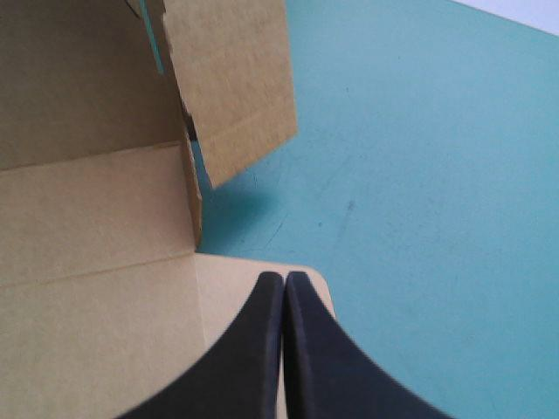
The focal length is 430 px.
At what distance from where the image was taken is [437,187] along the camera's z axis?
1.420 feet

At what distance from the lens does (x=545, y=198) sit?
443mm

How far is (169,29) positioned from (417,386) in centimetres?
30.9

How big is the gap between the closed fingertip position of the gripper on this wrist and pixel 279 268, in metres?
0.249

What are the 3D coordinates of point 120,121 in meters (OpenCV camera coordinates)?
(-0.132, -0.056, 0.362)

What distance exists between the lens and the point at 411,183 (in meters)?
0.430

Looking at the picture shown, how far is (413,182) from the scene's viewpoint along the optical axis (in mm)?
431

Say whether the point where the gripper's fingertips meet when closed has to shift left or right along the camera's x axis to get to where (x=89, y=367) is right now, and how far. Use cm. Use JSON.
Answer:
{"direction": "left", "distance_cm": 13.7}

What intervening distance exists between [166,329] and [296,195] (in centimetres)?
16.2

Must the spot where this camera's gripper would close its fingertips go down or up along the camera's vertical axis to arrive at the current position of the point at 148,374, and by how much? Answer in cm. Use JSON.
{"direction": "down", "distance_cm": 10.3}

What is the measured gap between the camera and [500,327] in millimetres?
370

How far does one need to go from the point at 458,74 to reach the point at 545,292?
26.2 cm

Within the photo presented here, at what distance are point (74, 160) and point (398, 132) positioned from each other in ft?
1.050

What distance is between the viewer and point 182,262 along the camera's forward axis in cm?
36.0

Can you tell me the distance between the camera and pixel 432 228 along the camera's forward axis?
0.409 m

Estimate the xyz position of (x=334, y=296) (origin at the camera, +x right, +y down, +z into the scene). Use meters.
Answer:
(0.047, 0.090, 0.364)

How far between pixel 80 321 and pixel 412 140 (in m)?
0.353

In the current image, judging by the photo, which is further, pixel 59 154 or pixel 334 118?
pixel 334 118

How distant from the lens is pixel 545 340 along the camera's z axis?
1.213ft

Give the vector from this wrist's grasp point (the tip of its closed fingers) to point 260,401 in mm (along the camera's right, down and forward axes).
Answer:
(-4, -2, -60)

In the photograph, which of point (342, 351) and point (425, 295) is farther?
point (425, 295)

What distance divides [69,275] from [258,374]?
0.317 m

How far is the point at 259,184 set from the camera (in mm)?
408

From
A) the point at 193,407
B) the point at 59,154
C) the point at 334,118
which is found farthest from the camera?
the point at 334,118

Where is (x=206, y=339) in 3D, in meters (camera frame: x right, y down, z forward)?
(-0.055, 0.115, 0.333)

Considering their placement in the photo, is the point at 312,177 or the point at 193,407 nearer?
the point at 193,407

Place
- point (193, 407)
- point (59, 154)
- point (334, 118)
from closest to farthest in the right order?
point (193, 407) → point (59, 154) → point (334, 118)
